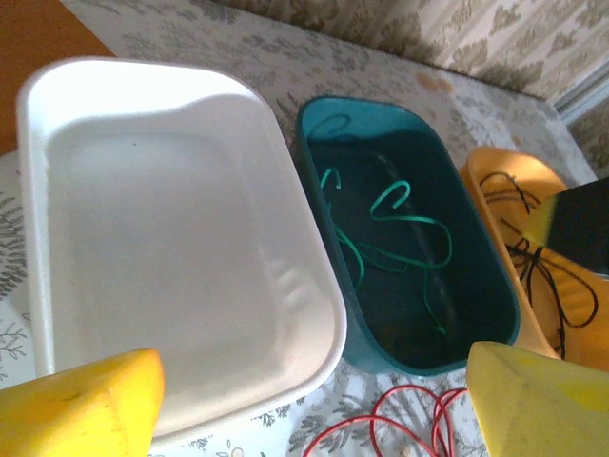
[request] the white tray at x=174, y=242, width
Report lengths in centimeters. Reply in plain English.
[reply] Edge to edge, the white tray at x=174, y=242 spans 16.2 centimeters.
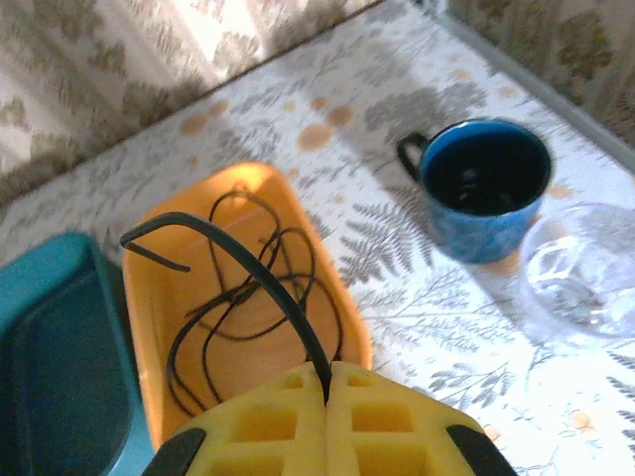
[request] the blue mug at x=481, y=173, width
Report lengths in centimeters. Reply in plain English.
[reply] Edge to edge, the blue mug at x=481, y=173 spans 8.8 centimeters.
